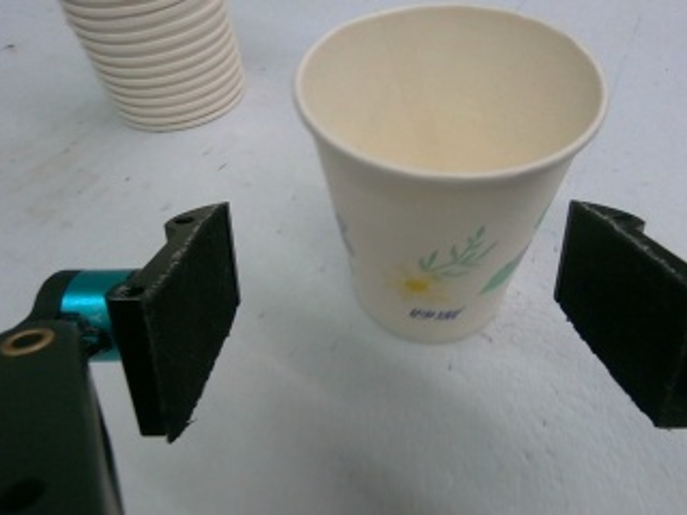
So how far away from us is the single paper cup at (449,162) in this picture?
Roughly 15.6 centimetres.
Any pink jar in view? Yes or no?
No.
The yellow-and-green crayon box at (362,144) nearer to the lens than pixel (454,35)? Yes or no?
Not visible.
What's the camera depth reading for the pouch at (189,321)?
Not found.
